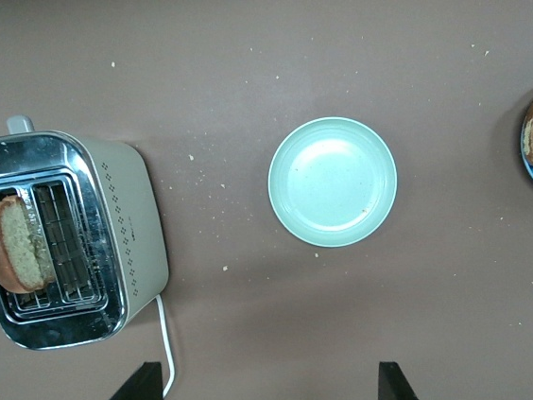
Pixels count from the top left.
Is the blue plate @ 333,172 more than 6 in in width? Answer in JSON.
Answer: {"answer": true}
Which is at a greater distance from the camera, the blue plate @ 333,172 or the toaster? Answer in JSON.
Answer: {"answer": "blue plate"}
From the toaster @ 85,191, how far is the bread slice @ 20,262? In inches, please. Roughly is fine. Answer in JSON.
Answer: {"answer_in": 4}
